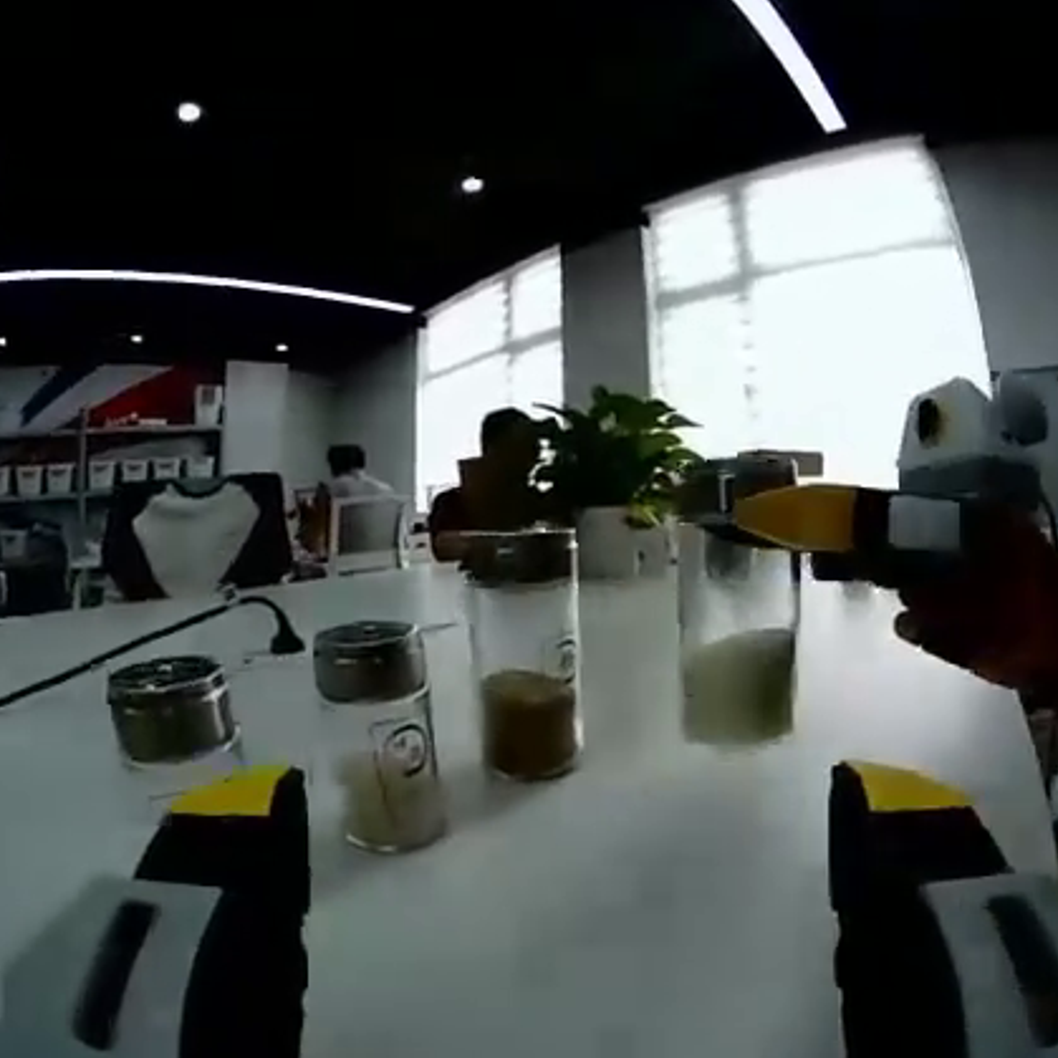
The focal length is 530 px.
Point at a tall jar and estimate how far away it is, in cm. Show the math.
Pixel: (518, 569)
Edge pixels: (473, 657), (576, 652)
Apparent size = sqrt((576 - 473)^2 + (657 - 652)^2) = 103 px
Real size ≈ 4.9 cm
Distance = focal length * real size / apparent size = 530 * 4.9 / 103 = 25.2 cm
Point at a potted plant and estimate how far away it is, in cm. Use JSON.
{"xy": [614, 465], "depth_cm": 97.0}
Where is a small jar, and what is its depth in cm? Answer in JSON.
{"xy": [372, 688], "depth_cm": 17.4}
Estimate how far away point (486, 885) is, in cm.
16.0
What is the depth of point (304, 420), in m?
4.738
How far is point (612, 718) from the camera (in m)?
0.321
